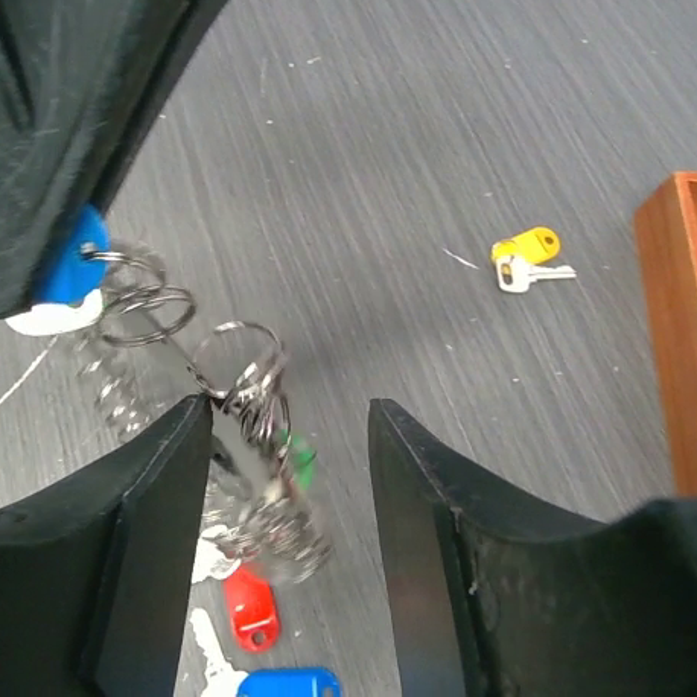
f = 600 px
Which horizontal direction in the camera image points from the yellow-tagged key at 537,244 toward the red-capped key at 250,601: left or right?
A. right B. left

B

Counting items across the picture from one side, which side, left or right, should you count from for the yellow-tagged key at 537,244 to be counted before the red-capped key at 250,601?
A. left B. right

B

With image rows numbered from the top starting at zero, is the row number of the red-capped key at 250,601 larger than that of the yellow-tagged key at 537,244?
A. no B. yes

B

